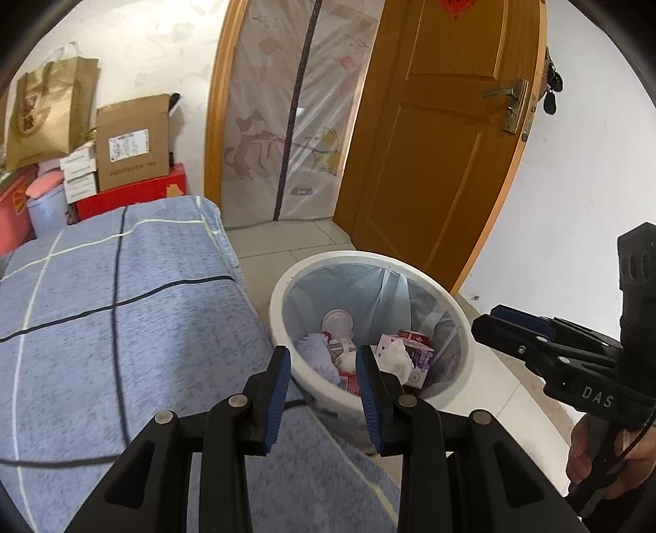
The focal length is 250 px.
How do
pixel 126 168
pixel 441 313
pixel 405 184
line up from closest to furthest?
pixel 441 313 → pixel 126 168 → pixel 405 184

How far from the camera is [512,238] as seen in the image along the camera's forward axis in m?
0.827

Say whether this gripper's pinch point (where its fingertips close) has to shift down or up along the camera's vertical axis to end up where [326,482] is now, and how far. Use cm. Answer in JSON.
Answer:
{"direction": "down", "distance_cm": 10.0}

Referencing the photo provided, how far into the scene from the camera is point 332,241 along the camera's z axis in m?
1.438

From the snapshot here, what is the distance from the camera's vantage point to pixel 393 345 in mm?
273

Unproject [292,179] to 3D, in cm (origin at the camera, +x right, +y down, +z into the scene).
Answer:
(-18.2, -60.6, 132.8)

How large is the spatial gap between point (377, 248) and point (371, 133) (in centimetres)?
62.2

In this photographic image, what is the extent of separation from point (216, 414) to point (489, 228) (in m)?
0.748

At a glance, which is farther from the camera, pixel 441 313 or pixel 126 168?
pixel 126 168

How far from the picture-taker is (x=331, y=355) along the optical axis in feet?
1.087

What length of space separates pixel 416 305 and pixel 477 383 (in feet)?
2.460

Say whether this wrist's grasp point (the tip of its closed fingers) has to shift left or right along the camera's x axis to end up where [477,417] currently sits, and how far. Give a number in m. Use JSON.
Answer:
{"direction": "right", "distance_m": 0.051}

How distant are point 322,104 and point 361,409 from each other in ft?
4.593

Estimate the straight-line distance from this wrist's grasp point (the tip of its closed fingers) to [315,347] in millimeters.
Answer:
170

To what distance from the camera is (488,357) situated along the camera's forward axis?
93.1cm

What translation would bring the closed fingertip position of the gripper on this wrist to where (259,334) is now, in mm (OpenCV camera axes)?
(-61, 10, 96)

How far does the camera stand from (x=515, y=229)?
80.7 cm

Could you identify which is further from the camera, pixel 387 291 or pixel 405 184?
pixel 405 184

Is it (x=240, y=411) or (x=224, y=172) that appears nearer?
(x=240, y=411)

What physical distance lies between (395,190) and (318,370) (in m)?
0.965

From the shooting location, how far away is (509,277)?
87.7 cm

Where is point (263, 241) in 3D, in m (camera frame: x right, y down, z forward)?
(-0.330, -0.241, 1.318)

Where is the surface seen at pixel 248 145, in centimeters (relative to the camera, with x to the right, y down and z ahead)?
(-38.0, -69.9, 107.1)

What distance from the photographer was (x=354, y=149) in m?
1.288

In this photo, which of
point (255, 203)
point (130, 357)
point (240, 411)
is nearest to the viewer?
point (240, 411)

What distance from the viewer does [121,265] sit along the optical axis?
0.246 m

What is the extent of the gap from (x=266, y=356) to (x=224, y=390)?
51 millimetres
